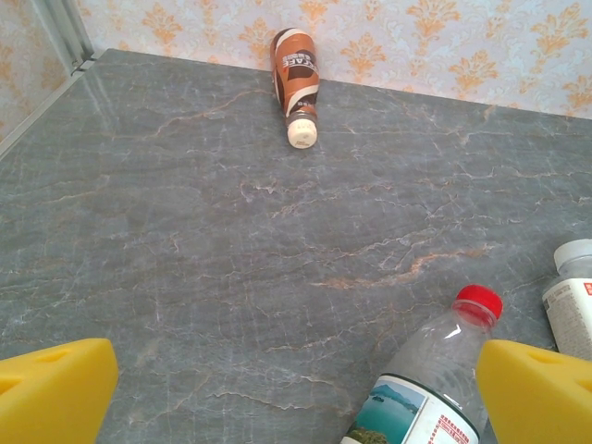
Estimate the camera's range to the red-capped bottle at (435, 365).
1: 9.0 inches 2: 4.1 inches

1

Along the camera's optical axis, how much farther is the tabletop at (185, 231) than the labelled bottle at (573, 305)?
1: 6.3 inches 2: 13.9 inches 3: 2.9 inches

3

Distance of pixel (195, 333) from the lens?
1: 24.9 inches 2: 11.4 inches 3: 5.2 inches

2

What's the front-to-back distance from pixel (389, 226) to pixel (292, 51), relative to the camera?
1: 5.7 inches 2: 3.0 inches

2

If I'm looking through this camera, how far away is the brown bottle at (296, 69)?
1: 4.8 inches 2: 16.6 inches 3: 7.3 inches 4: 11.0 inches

2

